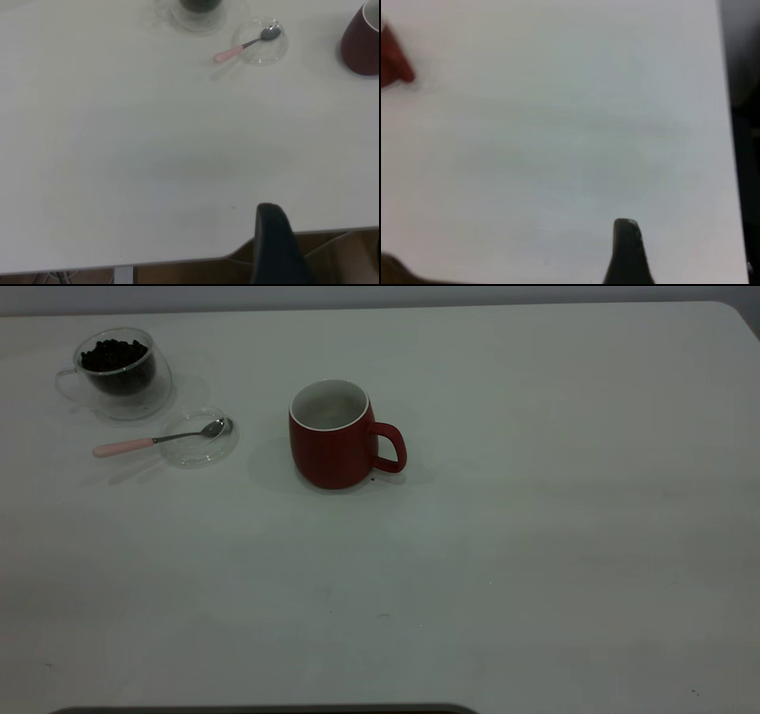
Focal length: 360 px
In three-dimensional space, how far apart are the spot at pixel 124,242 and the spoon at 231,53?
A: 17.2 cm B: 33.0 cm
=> B: 33.0 cm
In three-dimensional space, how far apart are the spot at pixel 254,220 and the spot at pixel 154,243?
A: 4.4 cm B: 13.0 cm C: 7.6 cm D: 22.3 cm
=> B: 13.0 cm
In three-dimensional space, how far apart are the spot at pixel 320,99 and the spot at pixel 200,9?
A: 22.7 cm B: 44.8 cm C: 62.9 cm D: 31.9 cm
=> A: 22.7 cm
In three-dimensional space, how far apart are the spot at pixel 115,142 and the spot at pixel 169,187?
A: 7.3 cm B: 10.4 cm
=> B: 10.4 cm
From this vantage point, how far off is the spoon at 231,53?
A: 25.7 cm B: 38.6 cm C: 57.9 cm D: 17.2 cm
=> C: 57.9 cm
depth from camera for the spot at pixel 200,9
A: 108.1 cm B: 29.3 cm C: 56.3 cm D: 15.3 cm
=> C: 56.3 cm
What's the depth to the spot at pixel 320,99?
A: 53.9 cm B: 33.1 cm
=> A: 53.9 cm
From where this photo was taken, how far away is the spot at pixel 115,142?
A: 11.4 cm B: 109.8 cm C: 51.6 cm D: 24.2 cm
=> C: 51.6 cm
